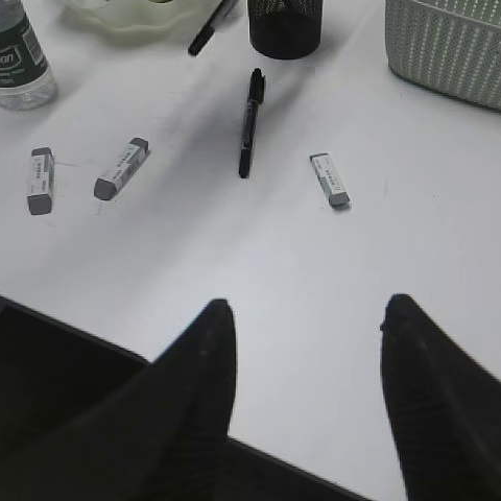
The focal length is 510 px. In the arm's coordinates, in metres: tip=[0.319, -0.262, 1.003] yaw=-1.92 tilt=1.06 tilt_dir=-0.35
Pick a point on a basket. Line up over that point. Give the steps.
Basket: pixel (453, 47)
Going straight down, the gripper lands at: (311, 499)
Offset right in the picture ≈ 0.128 m
Offset up in the picture ≈ 0.336 m
Picture right, in the arm's axes = (cos(yaw), sin(yaw)) = (cos(-1.92), sin(-1.92)) = (-0.342, -0.940)
Picture up, in the arm's axes = (-sin(yaw), cos(yaw)) = (0.940, -0.342)
Move = offset right · picture right + offset up · picture up = 0.128 · (-0.342, -0.940) + 0.336 · (0.940, -0.342) = (0.272, -0.235) m
Target = tip + move = (0.319, -0.262) + (0.272, -0.235) = (0.591, -0.497) m
Length of the move = √(0.272² + (-0.235)²) = 0.359 m
Lined up before the move (within 0.02 m)? 0.359 ≥ 0.02, so no
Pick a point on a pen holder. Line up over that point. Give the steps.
Pen holder: pixel (286, 26)
Going straight down, the gripper lands at: (311, 499)
Offset right in the picture ≈ -0.016 m
Offset up in the picture ≈ 0.393 m
Picture right, in the arm's axes = (cos(yaw), sin(yaw)) = (cos(-1.92), sin(-1.92)) = (-0.342, -0.940)
Picture up, in the arm's axes = (-sin(yaw), cos(yaw)) = (0.940, -0.342)
Move = offset right · picture right + offset up · picture up = -0.016 · (-0.342, -0.940) + 0.393 · (0.940, -0.342) = (0.375, -0.119) m
Target = tip + move = (0.319, -0.262) + (0.375, -0.119) = (0.694, -0.381) m
Length of the move = √(0.375² + (-0.119)²) = 0.393 m
Lined up before the move (within 0.02 m)? 0.393 ≥ 0.02, so no
